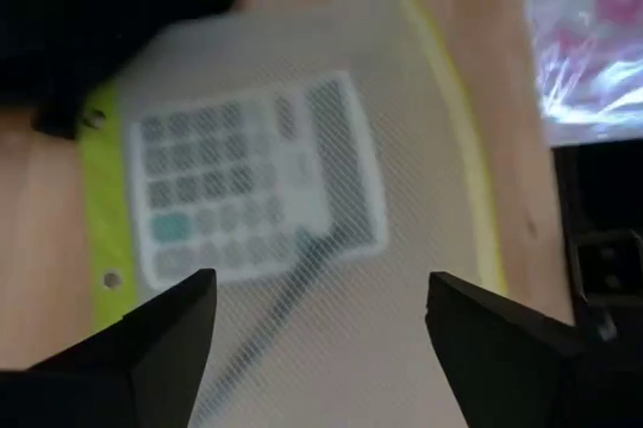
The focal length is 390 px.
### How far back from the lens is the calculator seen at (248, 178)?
264mm

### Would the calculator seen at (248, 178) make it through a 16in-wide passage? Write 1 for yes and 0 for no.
1

